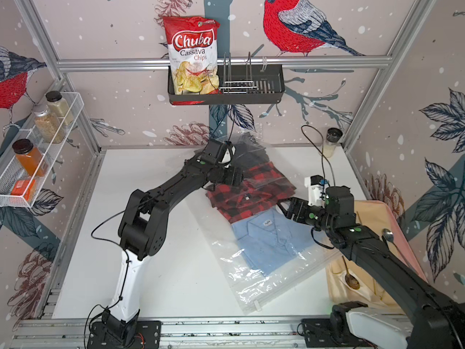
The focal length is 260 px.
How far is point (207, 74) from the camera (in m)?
0.885
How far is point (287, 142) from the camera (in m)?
1.267
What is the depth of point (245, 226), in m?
0.953
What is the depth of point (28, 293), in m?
0.813
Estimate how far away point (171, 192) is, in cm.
61.8
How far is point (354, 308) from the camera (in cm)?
64.7
